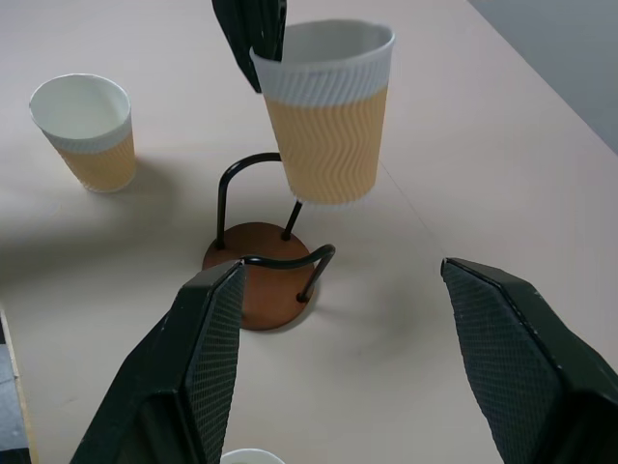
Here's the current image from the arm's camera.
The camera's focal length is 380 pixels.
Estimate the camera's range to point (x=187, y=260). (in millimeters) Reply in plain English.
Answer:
The z-distance from the camera to point (x=187, y=260) is 349mm.
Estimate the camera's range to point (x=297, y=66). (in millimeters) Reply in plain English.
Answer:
The z-distance from the camera to point (x=297, y=66) is 170mm.
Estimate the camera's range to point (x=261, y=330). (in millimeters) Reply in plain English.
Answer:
The z-distance from the camera to point (x=261, y=330) is 323mm.
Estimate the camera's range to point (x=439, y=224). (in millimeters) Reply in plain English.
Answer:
The z-distance from the camera to point (x=439, y=224) is 415mm.
